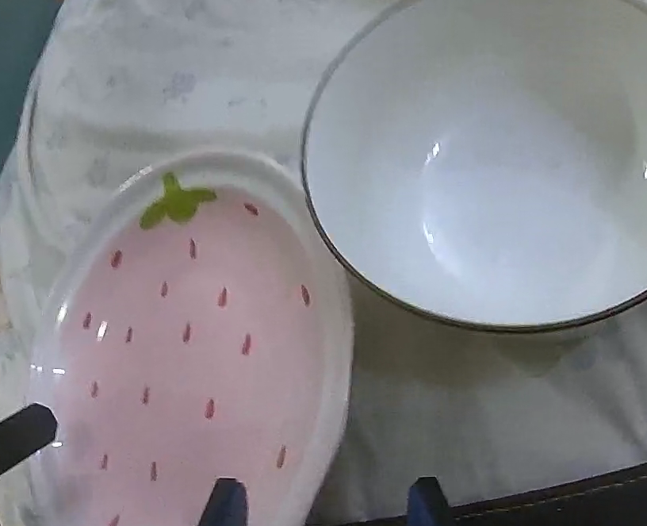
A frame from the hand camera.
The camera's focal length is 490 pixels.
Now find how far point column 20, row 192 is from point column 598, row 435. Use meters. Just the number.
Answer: 0.401
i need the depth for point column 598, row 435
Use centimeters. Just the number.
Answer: 11.7
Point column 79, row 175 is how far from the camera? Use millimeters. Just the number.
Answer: 298
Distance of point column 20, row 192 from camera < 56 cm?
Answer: Yes
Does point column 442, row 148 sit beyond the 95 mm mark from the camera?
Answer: Yes
